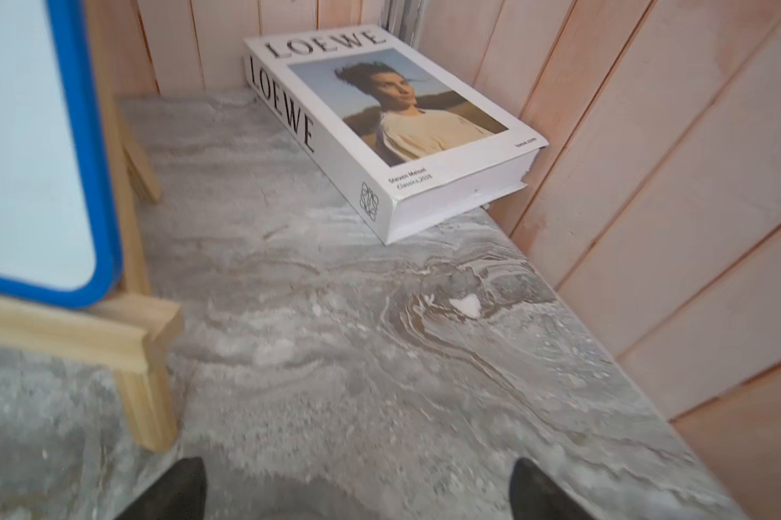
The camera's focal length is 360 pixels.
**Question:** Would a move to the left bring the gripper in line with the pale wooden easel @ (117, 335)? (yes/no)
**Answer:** Yes.

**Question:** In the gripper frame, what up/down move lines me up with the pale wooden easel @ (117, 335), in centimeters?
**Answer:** Up 2.3 cm.

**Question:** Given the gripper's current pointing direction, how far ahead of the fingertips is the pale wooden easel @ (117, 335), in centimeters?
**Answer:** 2.6 cm.

